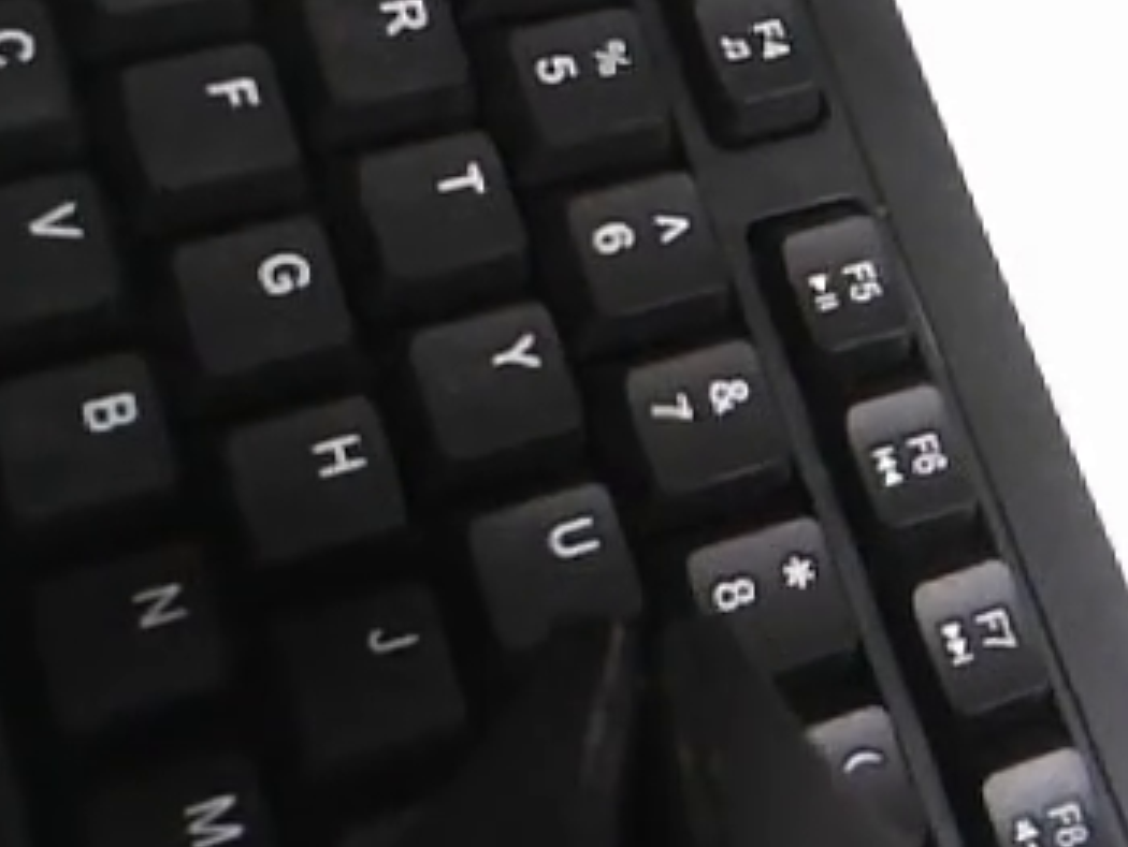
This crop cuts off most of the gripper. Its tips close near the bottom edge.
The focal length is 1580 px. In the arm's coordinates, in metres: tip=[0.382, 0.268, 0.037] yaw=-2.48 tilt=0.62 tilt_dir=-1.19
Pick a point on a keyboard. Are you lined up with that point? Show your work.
Keyboard: pixel (307, 207)
Spot straight below the gripper: (576, 800)
Offset right in the image ≈ -0.027 m
Offset up in the image ≈ 0.056 m
Image right, in the arm's axes = (cos(yaw), sin(yaw)) = (cos(-2.48), sin(-2.48)) = (-0.789, -0.614)
Image up, in the arm's axes = (-sin(yaw), cos(yaw)) = (0.614, -0.789)
Move = offset right · image right + offset up · image up = -0.027 · (-0.789, -0.614) + 0.056 · (0.614, -0.789) = (0.056, -0.028) m
Goal = tip + move = (0.382, 0.268) + (0.056, -0.028) = (0.438, 0.240) m
Length of the move = √(0.056² + (-0.028)²) = 0.063 m
Lined up (within 0.02 m)? 0.063 ≥ 0.02, so no
